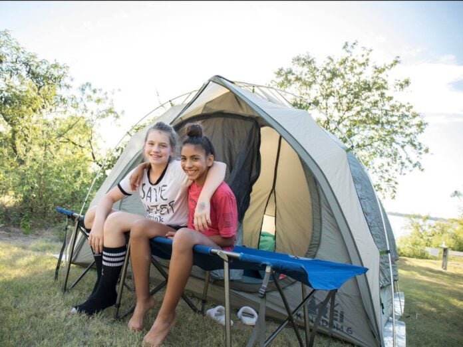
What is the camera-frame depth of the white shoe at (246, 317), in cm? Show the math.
Edge pixels: (237, 315), (257, 315)
Physical span parallel to the image plane ≈ 12.8 cm
Span in the image = 257 − 237 = 20 px
Focal length ≈ 340 px
Distance = focal length × physical span ÷ span in the image = 340 × 12.8 ÷ 20 = 217.6 cm
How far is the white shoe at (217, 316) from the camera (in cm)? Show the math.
Edge pixels: (208, 309), (232, 325)
Physical span parallel to the image plane ≈ 17.9 cm
Span in the image = √((232 − 208)² + (325 − 309)²) = 29 px
Distance = focal length × physical span ÷ span in the image = 340 × 17.9 ÷ 29 = 209.9 cm
